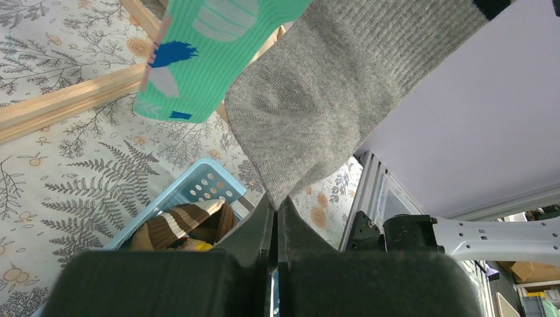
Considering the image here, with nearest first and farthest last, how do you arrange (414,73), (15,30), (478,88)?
(414,73) → (15,30) → (478,88)

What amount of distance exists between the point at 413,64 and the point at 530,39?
0.558m

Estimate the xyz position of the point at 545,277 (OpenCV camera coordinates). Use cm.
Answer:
(301.8, 131.8, 321.1)

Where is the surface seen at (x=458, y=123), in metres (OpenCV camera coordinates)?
(0.399, -0.085, 0.633)

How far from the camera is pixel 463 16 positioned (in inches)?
4.84

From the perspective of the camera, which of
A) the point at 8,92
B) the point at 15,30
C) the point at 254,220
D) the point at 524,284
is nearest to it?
the point at 254,220

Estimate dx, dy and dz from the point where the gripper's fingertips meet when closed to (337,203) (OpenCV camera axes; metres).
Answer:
(0.114, 0.066, 0.420)

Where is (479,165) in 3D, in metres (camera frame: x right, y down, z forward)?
(0.472, 0.009, 0.668)

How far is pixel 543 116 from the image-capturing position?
1.845 ft

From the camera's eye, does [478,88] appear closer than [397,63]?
No

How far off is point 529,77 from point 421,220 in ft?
1.216

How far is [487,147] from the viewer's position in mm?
638

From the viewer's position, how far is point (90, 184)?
308 millimetres

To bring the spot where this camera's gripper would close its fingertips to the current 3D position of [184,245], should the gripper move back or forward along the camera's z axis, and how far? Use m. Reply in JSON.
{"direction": "forward", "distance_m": 0.130}

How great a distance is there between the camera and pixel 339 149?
148mm

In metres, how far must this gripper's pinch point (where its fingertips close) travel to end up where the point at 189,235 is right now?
0.192

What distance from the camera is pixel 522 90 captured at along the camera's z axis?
1.806 feet

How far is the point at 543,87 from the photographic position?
0.536 meters

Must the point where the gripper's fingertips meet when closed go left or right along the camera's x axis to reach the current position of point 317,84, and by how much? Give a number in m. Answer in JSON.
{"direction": "right", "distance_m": 0.020}

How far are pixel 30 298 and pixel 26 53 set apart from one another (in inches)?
10.55

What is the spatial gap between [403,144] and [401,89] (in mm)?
622

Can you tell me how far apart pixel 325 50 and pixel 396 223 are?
38.5 cm

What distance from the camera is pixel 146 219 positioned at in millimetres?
294

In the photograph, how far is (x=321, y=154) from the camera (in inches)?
5.40

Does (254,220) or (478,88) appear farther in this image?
(478,88)

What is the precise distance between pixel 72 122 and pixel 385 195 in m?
0.643

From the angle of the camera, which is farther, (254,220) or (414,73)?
(414,73)
